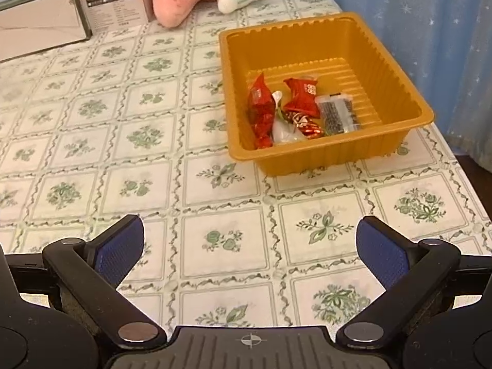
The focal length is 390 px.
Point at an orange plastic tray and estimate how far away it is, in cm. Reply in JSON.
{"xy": [338, 50], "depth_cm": 57.5}
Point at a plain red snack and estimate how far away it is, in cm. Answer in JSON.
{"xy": [261, 103], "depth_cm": 42.6}
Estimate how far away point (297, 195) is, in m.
0.40
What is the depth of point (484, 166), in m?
1.25
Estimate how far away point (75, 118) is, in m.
0.56
